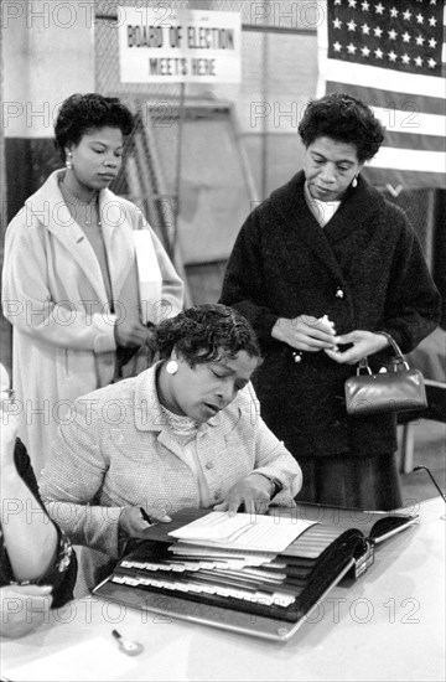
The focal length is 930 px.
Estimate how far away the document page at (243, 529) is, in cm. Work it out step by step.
Opposite edges: (169, 534), (316, 522)
Actual span parallel to the image plane: about 30.3 cm
Apparent span = sqrt((316 - 169)^2 + (534 - 522)^2) = 147 px
Depth = focal length * actual span / apparent span = 930 * 30.3 / 147 = 191.7 cm
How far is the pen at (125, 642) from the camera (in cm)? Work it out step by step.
Opposite edges: (111, 633), (142, 651)
Actual span parallel to the image plane: about 6.5 cm
Apparent span = sqrt((142 - 111)^2 + (651 - 633)^2) = 36 px
Depth = focal length * actual span / apparent span = 930 * 6.5 / 36 = 167.9 cm
